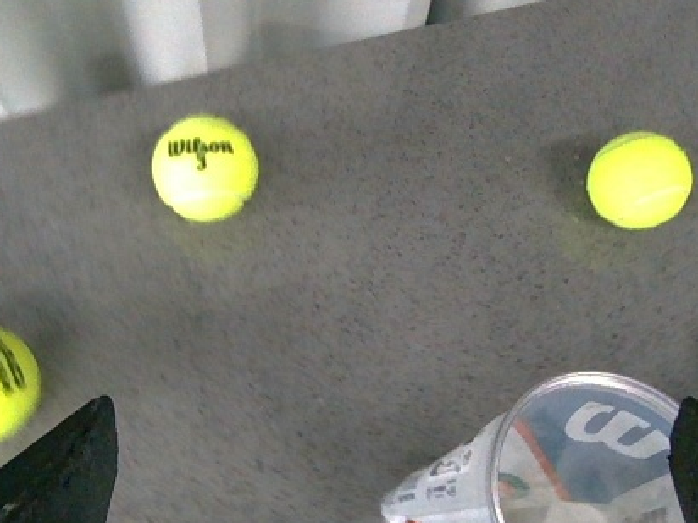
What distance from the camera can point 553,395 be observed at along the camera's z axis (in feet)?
0.674

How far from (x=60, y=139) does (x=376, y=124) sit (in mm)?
236

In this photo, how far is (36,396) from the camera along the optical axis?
393 mm

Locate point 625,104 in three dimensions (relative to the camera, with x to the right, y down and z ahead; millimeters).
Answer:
(224, -127, 557)

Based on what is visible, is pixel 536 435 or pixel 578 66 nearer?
pixel 536 435

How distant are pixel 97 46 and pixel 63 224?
12.6 cm

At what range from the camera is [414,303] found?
455 millimetres

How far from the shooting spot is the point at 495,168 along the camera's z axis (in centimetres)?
51.6

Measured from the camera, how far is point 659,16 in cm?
60.8

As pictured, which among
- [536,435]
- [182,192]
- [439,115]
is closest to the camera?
[536,435]

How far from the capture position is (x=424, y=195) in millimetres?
499

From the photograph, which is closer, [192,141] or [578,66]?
[192,141]

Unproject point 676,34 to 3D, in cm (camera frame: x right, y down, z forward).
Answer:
(28.4, -19.6, 59.8)

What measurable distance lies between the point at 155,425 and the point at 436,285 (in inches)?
8.05

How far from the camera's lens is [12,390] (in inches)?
14.61

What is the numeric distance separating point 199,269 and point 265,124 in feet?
0.433

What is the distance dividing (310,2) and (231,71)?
0.082 metres

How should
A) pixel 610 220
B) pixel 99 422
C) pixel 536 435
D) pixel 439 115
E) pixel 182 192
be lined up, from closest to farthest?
pixel 99 422 < pixel 536 435 < pixel 182 192 < pixel 610 220 < pixel 439 115

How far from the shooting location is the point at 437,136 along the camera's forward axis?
0.526 metres

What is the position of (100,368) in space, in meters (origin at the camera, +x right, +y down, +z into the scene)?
(-0.154, 0.066, 0.412)

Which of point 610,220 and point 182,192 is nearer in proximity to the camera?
point 182,192

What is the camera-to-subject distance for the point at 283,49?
54.2cm

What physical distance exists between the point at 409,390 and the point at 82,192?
264 mm
